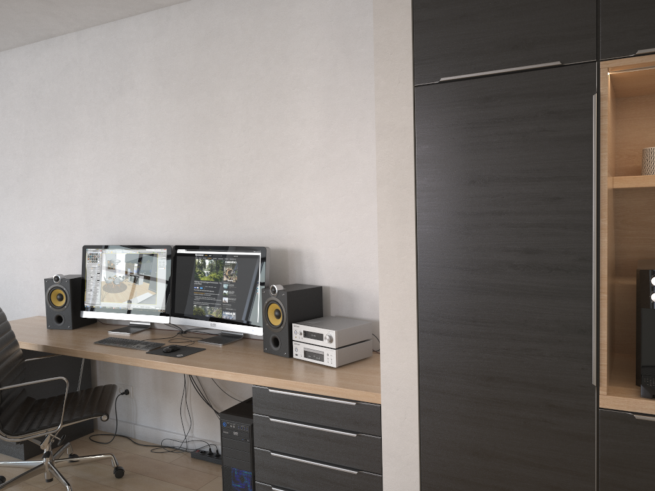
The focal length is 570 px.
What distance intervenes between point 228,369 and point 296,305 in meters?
0.45

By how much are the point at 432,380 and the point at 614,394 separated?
23.4 inches

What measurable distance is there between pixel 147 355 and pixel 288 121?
4.66ft

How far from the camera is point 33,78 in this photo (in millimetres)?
4024

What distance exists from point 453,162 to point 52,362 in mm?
2895

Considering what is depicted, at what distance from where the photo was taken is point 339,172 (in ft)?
9.46

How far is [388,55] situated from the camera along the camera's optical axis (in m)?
2.08

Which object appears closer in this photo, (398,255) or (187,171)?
(398,255)

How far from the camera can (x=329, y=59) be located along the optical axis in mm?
2870

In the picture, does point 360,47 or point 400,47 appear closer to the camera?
point 400,47

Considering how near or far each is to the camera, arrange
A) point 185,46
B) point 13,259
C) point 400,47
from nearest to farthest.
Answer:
1. point 400,47
2. point 185,46
3. point 13,259

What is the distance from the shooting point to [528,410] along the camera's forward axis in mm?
1921

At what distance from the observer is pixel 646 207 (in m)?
2.23

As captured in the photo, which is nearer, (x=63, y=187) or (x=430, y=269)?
(x=430, y=269)

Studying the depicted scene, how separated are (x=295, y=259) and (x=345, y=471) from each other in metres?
1.16

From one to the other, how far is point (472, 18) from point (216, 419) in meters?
2.60

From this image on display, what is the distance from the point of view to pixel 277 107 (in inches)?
120

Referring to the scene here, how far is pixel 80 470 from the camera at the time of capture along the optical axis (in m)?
3.28

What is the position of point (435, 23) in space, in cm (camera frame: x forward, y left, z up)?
(199, -38, 78)

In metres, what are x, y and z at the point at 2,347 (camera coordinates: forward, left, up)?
(2.91, 1.67, -0.52)

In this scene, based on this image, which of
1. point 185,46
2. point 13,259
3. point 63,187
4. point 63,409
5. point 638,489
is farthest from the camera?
point 13,259

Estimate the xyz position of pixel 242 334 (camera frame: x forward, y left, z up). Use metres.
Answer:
(3.22, 0.48, -0.51)

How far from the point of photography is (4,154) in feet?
13.9
